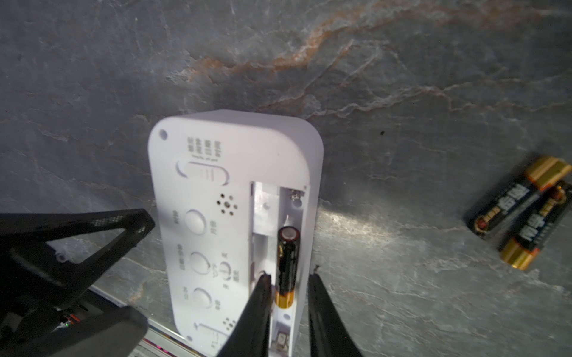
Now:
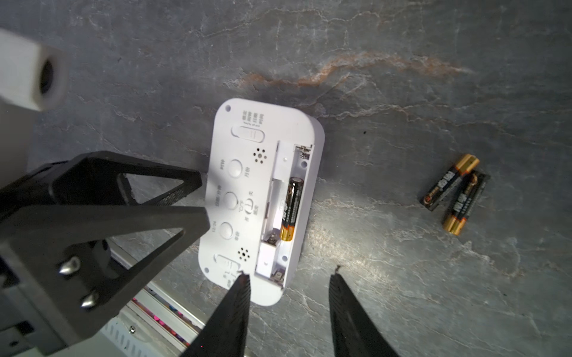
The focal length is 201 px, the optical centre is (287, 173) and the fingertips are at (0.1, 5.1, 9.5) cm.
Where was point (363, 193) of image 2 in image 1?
[383, 215]
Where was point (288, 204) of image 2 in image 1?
[281, 269]
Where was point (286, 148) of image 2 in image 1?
[266, 191]
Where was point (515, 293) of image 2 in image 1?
out of view
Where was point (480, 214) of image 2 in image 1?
[558, 236]
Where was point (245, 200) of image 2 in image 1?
[219, 264]
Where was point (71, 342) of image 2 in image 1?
out of view
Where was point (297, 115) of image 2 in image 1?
[275, 139]
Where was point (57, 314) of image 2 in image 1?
out of view
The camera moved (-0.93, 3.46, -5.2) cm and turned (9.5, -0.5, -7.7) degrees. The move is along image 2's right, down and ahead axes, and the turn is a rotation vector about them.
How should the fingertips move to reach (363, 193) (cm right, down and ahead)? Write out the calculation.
Match in image 1: (383, 215)
Lens distortion: small
Without the rotation = (383, 215) rotated by (-9.5, 0.5, 7.7) degrees = (381, 265)
Disparity in y = 265 - 193 = 72 px
Pixels from centre = 265 - 173 = 92 px
Depth = (focal length * move down - pixels from centre * move ahead) / disparity = (201 * 3.46 - 92 * (-5.2)) / 72 = (695.46 - (-478.4)) / 72 = 1173.86 / 72 = 16.3 cm
Right of the camera = (x - centre x) * depth / focal length = (363 - 287) * 16.3 / 201 = 6.2 cm
Down from the camera = (y - centre y) * depth / focal length = (193 - 173) * 16.3 / 201 = 1.6 cm
From the fingertips = (right, down, depth) - fingertips = (6.2, 1.6, 16.3) - (0.1, 5.1, 9.5) = (6.1, -3.5, 6.8) cm
Would closing now pinch that exact spot? no
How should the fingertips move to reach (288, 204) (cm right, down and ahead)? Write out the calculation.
Match in image 1: (281, 269)
Lens distortion: small
Without the rotation = (281, 269) rotated by (-9.5, 0.5, 7.7) degrees = (266, 312)
Disparity in y = 312 - 204 = 108 px
Pixels from centre = 312 - 173 = 139 px
Depth = (focal length * move down - pixels from centre * move ahead) / disparity = (201 * 3.46 - 139 * (-5.2)) / 108 = (695.46 - (-722.8)) / 108 = 1418.26 / 108 = 13.1 cm
Right of the camera = (x - centre x) * depth / focal length = (288 - 287) * 13.1 / 201 = 0.1 cm
Down from the camera = (y - centre y) * depth / focal length = (204 - 173) * 13.1 / 201 = 2.0 cm
From the fingertips = (right, down, depth) - fingertips = (0.1, 2.0, 13.1) - (0.1, 5.1, 9.5) = (0.0, -3.1, 3.6) cm
Would closing now pinch that exact spot? no
